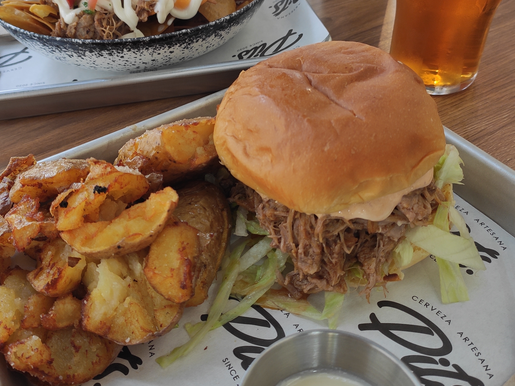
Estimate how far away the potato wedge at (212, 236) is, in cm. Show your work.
Opposite edges: (189, 182), (203, 302)
True size: about 5.5 cm
Size in pixels = sqrt((203 - 189)^2 + (302 - 182)^2) = 121 px
Focal length: about 550 px
Depth = focal length * true size / size in pixels = 550 * 5.5 / 121 = 25.0 cm
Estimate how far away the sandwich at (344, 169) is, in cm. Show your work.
Opposite edges: (332, 41), (332, 292)
True size: about 11.5 cm
Size in pixels = 292 - 41 = 251 px
Depth = focal length * true size / size in pixels = 550 * 11.5 / 251 = 25.2 cm
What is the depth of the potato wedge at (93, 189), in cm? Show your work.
Opposite edges: (55, 223), (145, 178)
True size: about 4.7 cm
Size in pixels = sqrt((145 - 55)^2 + (223 - 178)^2) = 101 px
Depth = focal length * true size / size in pixels = 550 * 4.7 / 101 = 25.6 cm
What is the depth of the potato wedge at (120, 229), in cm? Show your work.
Opposite edges: (66, 242), (178, 195)
True size: about 5.1 cm
Size in pixels = sqrt((178 - 66)^2 + (242 - 195)^2) = 121 px
Depth = focal length * true size / size in pixels = 550 * 5.1 / 121 = 23.2 cm
